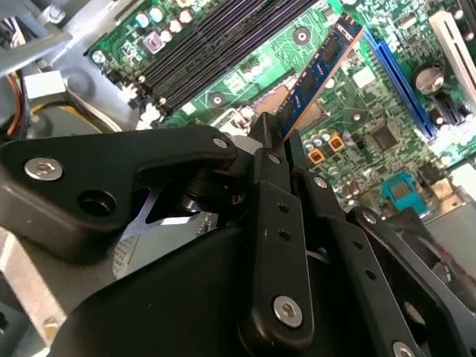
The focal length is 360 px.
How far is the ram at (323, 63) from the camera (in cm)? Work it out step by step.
True size ≈ 4.9 cm
Endpoints: (281, 123), (353, 21)
Size in pixels = sqrt((353 - 281)^2 + (123 - 21)^2) = 125 px
Distance = focal length * true size / size in pixels = 360 * 4.9 / 125 = 14.1 cm
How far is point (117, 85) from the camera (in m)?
0.25
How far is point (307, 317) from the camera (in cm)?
6.3
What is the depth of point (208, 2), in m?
0.23
